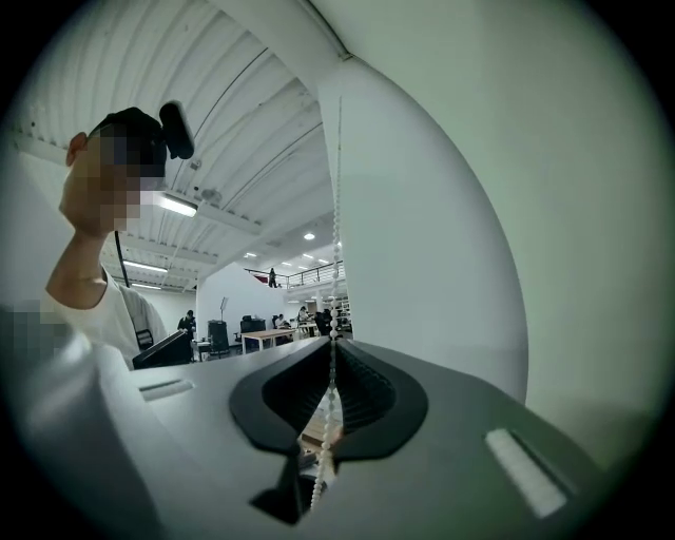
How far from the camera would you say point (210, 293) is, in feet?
around 11.1 feet

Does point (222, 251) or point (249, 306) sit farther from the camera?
point (249, 306)

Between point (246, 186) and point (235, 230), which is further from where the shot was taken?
point (235, 230)

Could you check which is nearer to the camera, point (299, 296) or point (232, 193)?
point (232, 193)

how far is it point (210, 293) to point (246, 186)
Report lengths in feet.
around 10.9 feet

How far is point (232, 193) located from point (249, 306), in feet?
around 10.8 feet

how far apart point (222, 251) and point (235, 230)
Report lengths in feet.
around 3.9 feet

